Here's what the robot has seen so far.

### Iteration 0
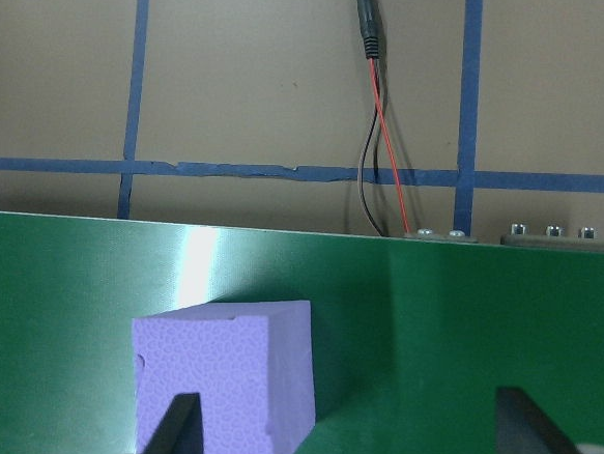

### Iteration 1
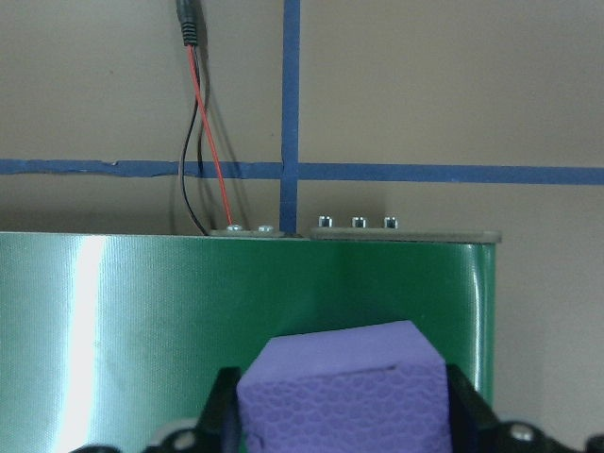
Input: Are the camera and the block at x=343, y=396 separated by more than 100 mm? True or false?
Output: True
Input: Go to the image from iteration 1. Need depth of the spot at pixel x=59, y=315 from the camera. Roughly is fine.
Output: 192 mm or so.
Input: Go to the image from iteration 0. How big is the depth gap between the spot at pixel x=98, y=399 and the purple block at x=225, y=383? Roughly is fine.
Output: 80 mm, approximately.
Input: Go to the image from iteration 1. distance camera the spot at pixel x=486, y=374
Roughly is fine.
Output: 186 mm.
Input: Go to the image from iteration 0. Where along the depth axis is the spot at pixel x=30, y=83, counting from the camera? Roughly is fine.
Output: Maybe 386 mm.
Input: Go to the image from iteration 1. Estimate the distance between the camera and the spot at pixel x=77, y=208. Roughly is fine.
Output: It's roughly 267 mm from the lens.
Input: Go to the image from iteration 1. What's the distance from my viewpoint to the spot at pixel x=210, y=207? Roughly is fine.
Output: The depth is 261 mm.
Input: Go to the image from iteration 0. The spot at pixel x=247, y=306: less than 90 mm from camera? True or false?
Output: False
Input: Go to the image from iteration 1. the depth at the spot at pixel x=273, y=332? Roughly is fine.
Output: Close to 185 mm.
